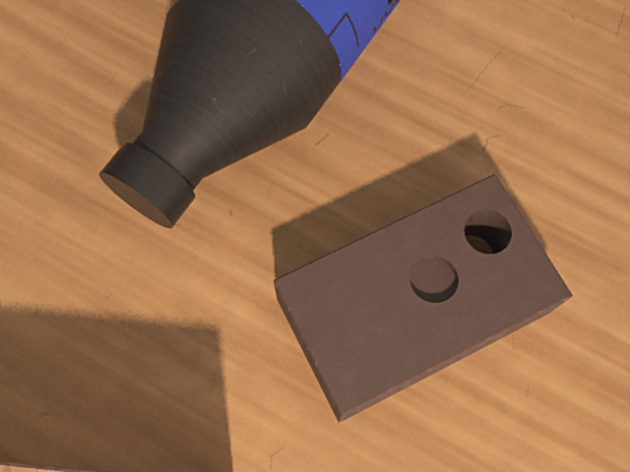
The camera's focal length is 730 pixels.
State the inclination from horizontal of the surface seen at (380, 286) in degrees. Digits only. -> 0
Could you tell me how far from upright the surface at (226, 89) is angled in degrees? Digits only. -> 55
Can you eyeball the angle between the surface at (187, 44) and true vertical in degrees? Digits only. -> 58
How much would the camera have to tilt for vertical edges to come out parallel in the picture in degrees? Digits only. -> 71
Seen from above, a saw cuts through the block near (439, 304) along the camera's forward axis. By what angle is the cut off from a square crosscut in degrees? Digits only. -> 27
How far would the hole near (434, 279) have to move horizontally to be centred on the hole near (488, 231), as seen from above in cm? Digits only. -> 2.5
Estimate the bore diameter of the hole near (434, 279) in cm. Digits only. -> 1.6
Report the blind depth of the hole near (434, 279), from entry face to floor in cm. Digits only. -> 0.4
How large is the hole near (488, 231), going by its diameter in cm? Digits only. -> 1.6
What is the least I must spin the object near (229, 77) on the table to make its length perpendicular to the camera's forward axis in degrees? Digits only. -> 57
